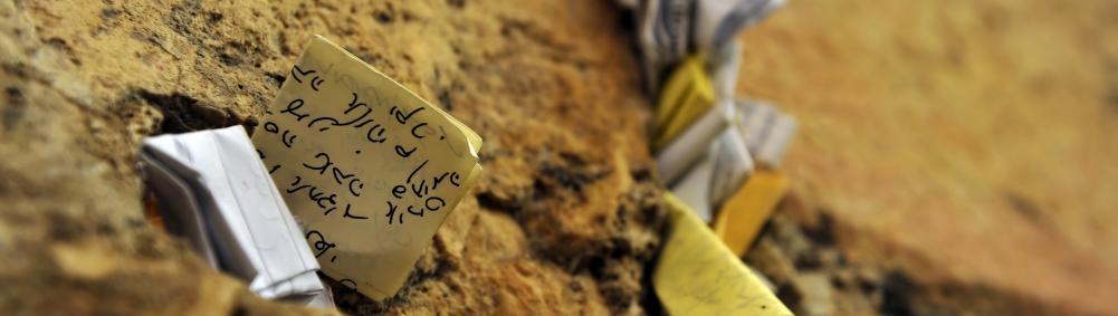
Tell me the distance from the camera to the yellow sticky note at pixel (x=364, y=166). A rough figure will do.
~416 millimetres
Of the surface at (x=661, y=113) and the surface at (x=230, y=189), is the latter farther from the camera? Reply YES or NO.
NO
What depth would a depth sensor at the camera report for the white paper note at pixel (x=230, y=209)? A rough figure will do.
~386 millimetres
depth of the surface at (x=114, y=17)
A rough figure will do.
~417 millimetres
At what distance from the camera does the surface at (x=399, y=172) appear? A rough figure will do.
~417 millimetres
